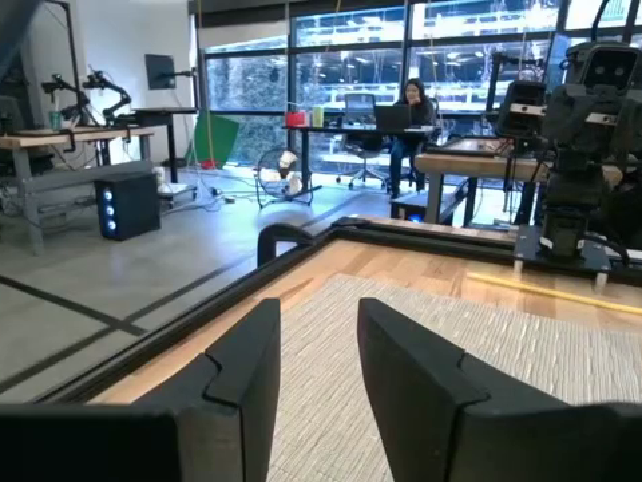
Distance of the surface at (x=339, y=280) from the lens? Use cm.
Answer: 62.9 cm
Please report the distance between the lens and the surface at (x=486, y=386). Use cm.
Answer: 6.5 cm
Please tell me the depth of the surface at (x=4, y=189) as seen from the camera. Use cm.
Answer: 340.3 cm
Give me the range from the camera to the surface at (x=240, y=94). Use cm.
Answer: 527.5 cm
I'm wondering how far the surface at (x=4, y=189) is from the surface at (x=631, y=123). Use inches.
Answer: 164.9 in
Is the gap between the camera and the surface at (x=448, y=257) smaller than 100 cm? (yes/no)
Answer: Yes
